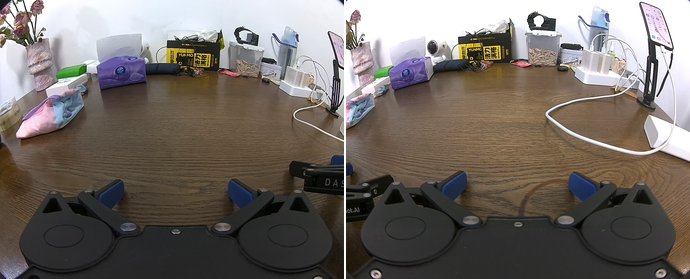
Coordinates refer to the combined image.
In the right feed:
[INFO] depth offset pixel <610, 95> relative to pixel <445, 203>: 238 millimeters
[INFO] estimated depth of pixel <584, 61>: 364 millimeters
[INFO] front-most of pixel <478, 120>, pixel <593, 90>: Pixel <478, 120>
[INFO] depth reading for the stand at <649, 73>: 260 millimeters
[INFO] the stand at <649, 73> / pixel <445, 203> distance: 427 millimeters
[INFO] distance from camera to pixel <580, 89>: 336 millimeters
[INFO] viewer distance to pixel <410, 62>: 362 millimeters
